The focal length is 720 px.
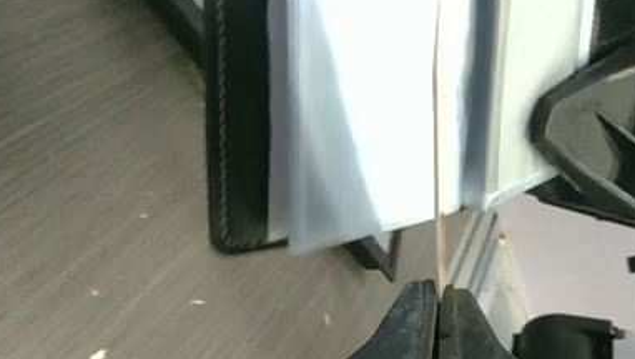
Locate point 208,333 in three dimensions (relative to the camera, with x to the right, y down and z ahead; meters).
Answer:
(-0.051, 0.075, 0.362)

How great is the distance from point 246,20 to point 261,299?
0.257 m

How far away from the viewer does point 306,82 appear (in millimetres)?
172

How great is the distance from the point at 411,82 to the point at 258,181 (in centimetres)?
4.8

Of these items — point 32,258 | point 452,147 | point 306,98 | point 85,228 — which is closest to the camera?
point 306,98

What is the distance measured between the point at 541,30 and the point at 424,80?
0.049 meters

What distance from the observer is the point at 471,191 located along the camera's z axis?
0.211m

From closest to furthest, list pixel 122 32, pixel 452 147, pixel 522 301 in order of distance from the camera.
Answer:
pixel 452 147
pixel 122 32
pixel 522 301

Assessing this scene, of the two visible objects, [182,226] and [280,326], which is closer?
[182,226]

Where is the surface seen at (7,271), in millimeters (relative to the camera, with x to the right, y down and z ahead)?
(-108, 33, 277)

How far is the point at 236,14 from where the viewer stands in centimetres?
16.7

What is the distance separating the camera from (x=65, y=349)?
0.956ft

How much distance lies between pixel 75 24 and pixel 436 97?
0.189 meters

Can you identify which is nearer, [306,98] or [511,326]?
[306,98]

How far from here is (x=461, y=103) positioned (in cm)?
20.4

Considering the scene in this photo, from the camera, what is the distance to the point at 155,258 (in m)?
0.341

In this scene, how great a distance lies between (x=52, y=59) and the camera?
1.021 ft

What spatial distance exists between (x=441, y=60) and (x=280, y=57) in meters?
0.048

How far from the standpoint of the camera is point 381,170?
0.191m

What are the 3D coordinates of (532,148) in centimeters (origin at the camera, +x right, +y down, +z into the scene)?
(7.0, -1.0, 22.7)

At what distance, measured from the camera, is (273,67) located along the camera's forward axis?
0.172 metres

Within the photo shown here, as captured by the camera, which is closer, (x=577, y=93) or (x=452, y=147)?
(x=452, y=147)
